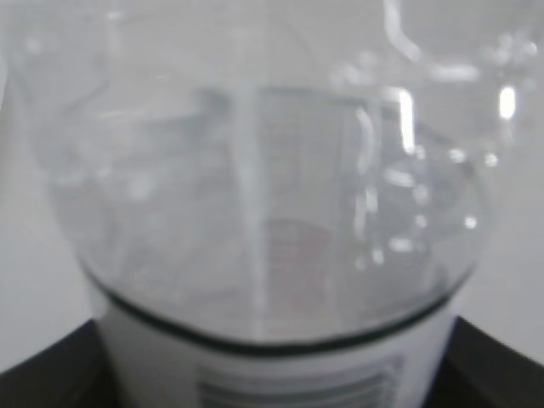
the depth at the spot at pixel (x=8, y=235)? 14.7 in
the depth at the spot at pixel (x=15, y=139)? 16.1 in
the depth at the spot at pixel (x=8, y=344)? 13.2 in
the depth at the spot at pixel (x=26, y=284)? 14.1 in
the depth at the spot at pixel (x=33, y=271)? 14.2 in
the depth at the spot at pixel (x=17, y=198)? 15.1 in
